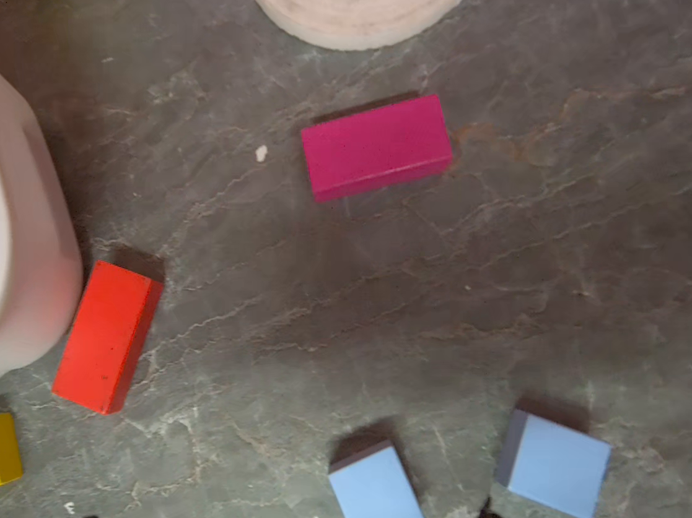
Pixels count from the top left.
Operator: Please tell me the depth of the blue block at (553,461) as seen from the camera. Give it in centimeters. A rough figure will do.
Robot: 16 centimeters
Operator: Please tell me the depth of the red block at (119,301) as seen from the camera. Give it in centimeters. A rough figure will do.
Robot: 19 centimeters
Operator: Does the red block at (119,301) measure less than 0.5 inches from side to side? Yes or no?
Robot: no
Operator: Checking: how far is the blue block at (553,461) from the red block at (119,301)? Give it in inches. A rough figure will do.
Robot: 7 inches
